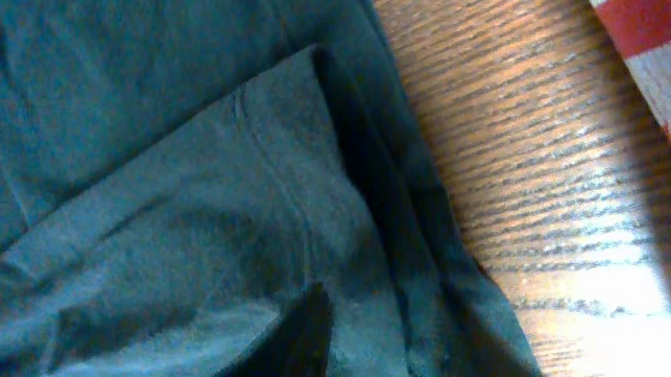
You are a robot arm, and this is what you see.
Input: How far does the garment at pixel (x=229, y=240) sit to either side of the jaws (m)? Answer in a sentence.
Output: The left/right displacement of the garment at pixel (x=229, y=240) relative to the tool tip is 0.048 meters to the left.
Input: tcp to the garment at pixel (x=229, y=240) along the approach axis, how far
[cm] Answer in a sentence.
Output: The along-axis distance from the fingertips to the garment at pixel (x=229, y=240) works out to 3.0 centimeters.
